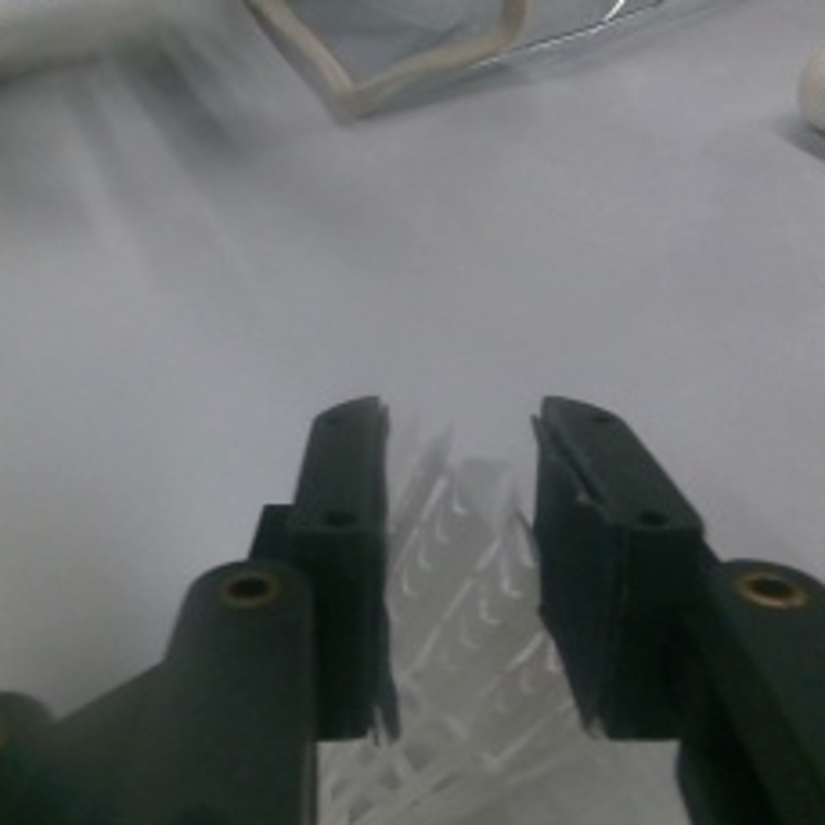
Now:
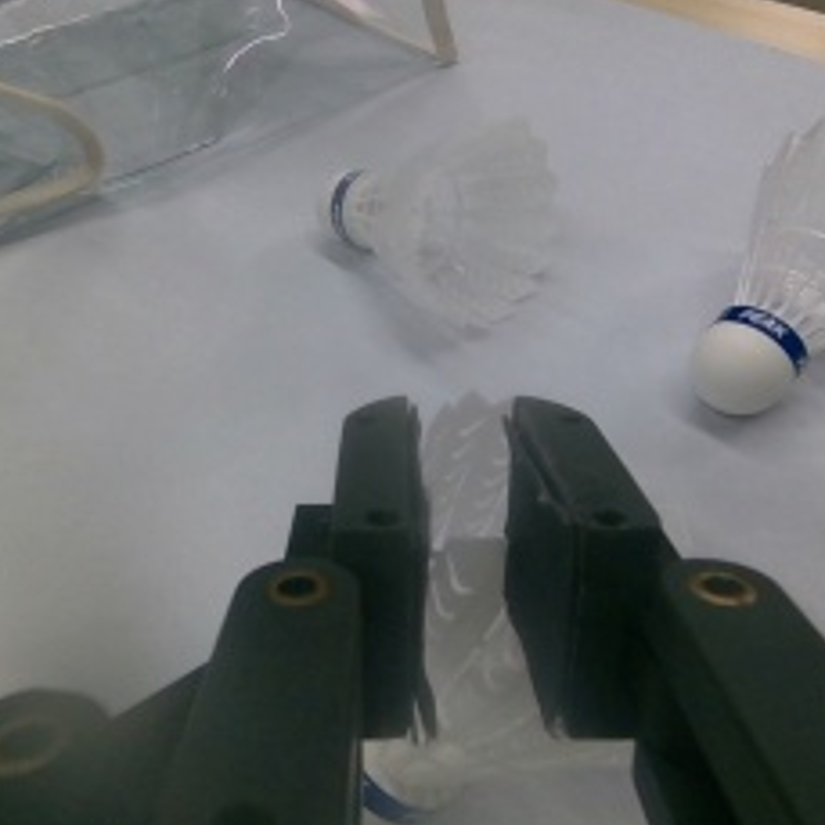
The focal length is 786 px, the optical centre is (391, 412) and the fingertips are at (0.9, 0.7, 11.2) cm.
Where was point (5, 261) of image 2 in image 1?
[407, 127]
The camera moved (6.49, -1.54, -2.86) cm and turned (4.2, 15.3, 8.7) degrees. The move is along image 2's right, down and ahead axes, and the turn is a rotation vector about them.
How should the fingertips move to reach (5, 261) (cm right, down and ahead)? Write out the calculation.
Match in image 1: (407, 127)
Lens distortion: small
With the camera's turn undone = (407, 127) rotated by (-4.2, -15.3, -8.7) degrees = (156, 198)
Shift in x = 156 - 5 = 151 px
Pixels from centre = 156 - 391 = -235 px
Depth = (focal length · move right - pixels from centre · move ahead) / shift = (786 · 6.49 - (-235) · (-2.86)) / 151 = (5101.14 - 672.1) / 151 = 4429.04 / 151 = 29.3 cm
Right of the camera = (x - centre x) · depth / focal length = (5 - 391) · 29.3 / 786 = -14.4 cm
Down from the camera = (y - centre y) · depth / focal length = (261 - 412) · 29.3 / 786 = -5.6 cm
From the fingertips = (right, down, depth) - fingertips = (-14.4, -5.6, 29.3) - (0.9, 0.7, 11.2) = (-15.3, -6.3, 18.1) cm
Between the fingers? no
